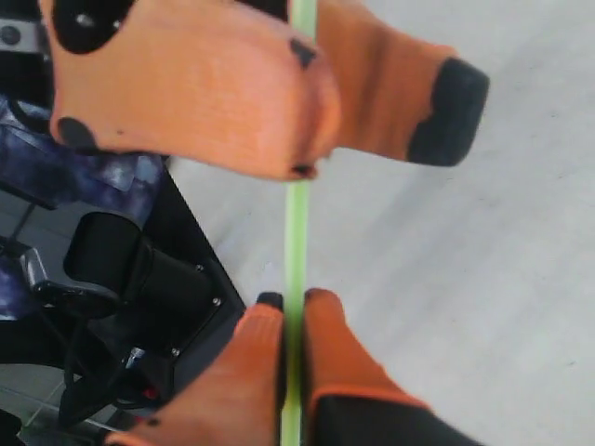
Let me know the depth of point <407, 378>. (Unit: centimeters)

33.5 cm

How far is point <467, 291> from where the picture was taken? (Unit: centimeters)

34.1 cm

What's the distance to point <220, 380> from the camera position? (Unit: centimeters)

7.5 cm

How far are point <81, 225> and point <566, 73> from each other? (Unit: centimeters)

46.3 cm

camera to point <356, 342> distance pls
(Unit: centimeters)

8.9 cm

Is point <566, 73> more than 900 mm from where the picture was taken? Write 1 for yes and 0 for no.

0

